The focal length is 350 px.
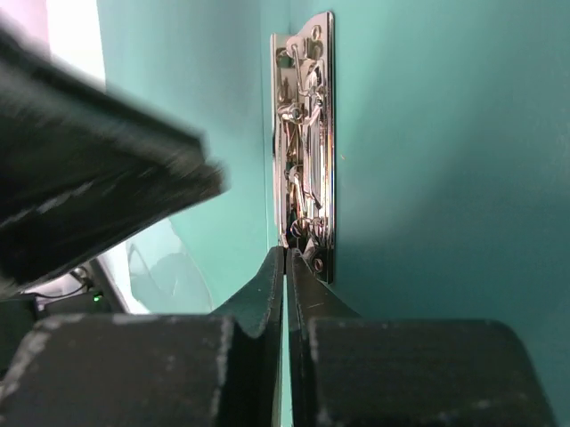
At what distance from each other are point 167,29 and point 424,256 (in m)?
0.21

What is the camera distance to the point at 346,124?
132 mm

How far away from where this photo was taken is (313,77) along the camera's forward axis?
138mm

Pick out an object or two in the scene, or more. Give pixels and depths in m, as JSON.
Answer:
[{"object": "metal clip", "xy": [308, 133], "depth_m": 0.144}]

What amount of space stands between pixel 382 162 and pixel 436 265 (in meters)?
0.04

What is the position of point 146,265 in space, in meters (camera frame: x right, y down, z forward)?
(-0.130, 0.050, 0.324)

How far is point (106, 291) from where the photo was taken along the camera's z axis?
42.7 cm

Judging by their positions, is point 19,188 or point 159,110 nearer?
point 19,188

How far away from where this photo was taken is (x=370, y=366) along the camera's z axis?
0.03 metres

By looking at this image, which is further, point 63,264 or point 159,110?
point 159,110

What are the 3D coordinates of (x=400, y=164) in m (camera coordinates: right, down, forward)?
(0.039, -0.017, 0.120)

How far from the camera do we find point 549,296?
0.09m

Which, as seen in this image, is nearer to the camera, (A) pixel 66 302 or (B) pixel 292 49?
(B) pixel 292 49

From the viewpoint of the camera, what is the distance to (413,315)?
0.410 feet

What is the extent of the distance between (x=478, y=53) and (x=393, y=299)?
8.4 cm

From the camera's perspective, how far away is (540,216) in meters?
0.09

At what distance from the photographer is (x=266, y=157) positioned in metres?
0.17

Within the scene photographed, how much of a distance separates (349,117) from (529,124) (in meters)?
0.06
